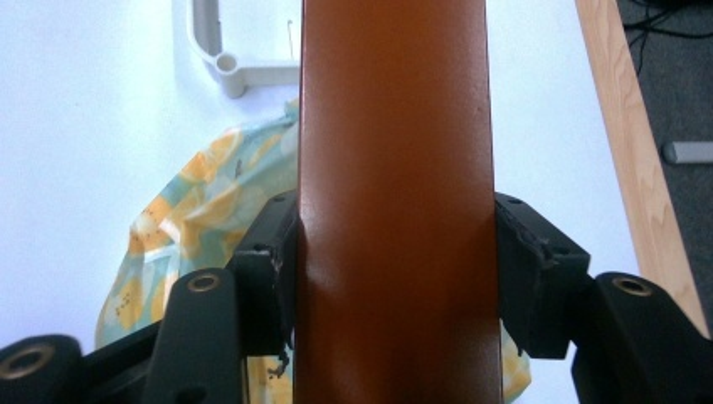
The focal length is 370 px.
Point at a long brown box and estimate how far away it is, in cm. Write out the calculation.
Pixel: (399, 332)
Opposite edges: (300, 202), (493, 202)
Size in pixels = 493 - 300 = 193 px
Actual size ~ 4.2 cm
Depth = focal length * actual size / size in pixels = 370 * 4.2 / 193 = 8.1 cm
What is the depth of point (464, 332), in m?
0.07
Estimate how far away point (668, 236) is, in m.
0.37
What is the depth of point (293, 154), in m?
0.19
